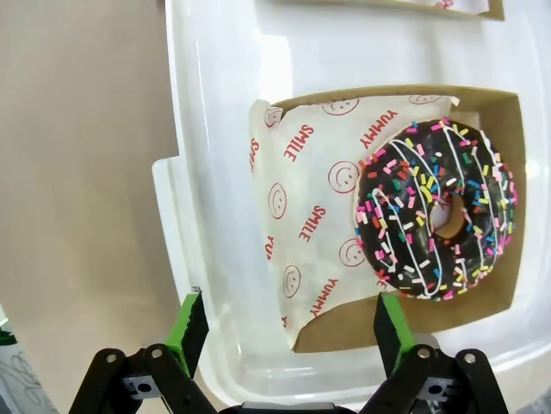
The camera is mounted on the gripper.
Tell me the distance between the camera and the spot at (448,162).
13.1 centimetres
distance camera the spot at (104,162)
18.6 centimetres
Find the distance between the spot at (151,278) and the camera.
20.4 centimetres
please estimate depth for the spot at (465,248)
14.0 centimetres
What distance is the spot at (27,251) from the camera at?
20.9 centimetres
Depth to the spot at (392,260), please.
14.3 centimetres
Could you tell me how far apart the spot at (448,162) and the spot at (27,251) really are?
31.2 centimetres
